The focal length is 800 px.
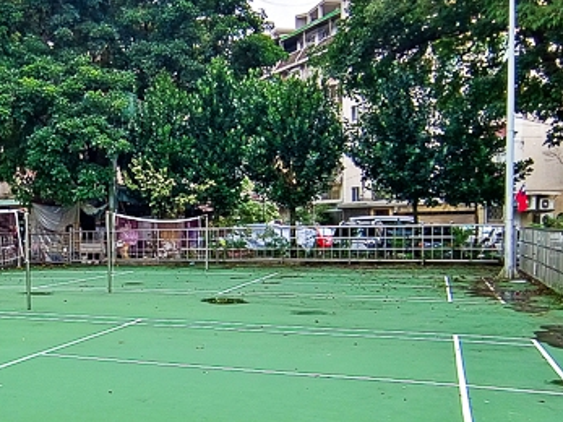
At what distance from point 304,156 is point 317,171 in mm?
624

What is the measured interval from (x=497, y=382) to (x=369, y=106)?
817 inches

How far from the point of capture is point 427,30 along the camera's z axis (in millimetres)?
22860

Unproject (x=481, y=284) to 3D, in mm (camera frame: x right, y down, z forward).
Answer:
(4045, 1627, 18631)

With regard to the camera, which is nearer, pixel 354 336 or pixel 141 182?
pixel 354 336

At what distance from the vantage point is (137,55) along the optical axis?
26.6m

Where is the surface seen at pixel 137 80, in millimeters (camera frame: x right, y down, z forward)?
(-4789, -4326, 26389)

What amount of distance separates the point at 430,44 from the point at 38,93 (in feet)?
36.9

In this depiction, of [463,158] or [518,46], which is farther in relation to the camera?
[463,158]

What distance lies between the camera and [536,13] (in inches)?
714

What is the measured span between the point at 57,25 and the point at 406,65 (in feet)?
35.4

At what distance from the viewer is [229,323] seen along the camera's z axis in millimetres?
11080

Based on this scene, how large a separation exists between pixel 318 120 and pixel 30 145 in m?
9.16

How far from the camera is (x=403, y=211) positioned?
48.2m

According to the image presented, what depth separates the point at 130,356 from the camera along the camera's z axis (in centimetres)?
815

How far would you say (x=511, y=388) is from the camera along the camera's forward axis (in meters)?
7.22

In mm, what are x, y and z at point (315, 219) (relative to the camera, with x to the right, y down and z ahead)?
(1169, 402, 33776)

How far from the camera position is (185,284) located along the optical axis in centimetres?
1805

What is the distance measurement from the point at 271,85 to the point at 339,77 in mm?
2545

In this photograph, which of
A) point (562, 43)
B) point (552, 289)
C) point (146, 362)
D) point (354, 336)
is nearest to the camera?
point (146, 362)

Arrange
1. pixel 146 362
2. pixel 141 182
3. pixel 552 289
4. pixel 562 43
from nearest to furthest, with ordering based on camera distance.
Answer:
pixel 146 362, pixel 552 289, pixel 562 43, pixel 141 182

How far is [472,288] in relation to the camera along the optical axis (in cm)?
1775

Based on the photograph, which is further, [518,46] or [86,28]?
[86,28]
